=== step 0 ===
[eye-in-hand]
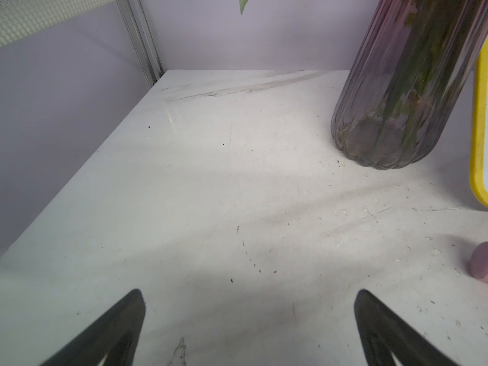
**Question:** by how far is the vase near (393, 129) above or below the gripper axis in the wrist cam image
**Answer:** Looks like 0.043 meters up.

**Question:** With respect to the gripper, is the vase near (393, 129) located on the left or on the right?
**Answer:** Right, I think.

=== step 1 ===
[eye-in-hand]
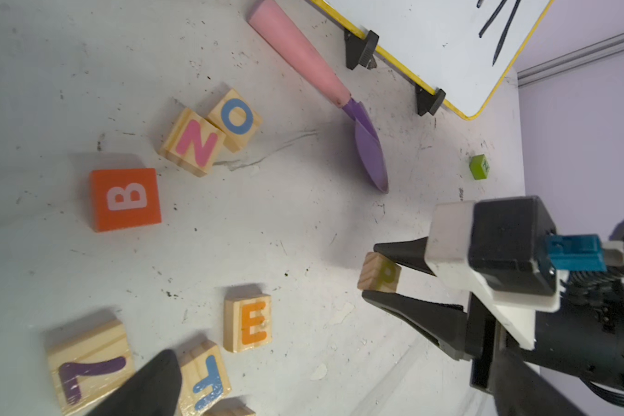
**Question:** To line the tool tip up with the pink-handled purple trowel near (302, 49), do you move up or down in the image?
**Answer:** Up, toward the pink-handled purple trowel near (302, 49).

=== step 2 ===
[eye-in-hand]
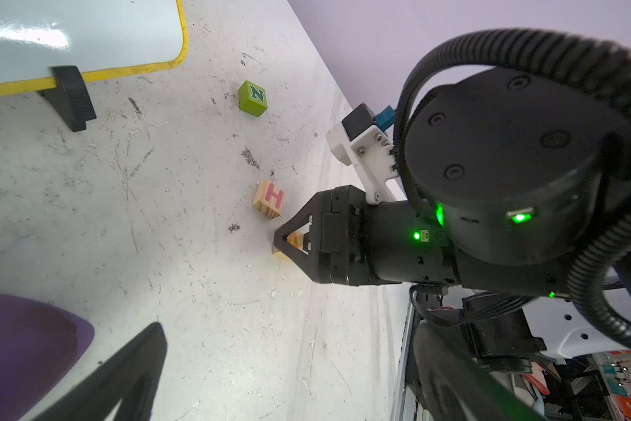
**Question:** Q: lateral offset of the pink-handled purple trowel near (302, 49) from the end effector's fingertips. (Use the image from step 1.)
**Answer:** Approximately 0.031 meters left.

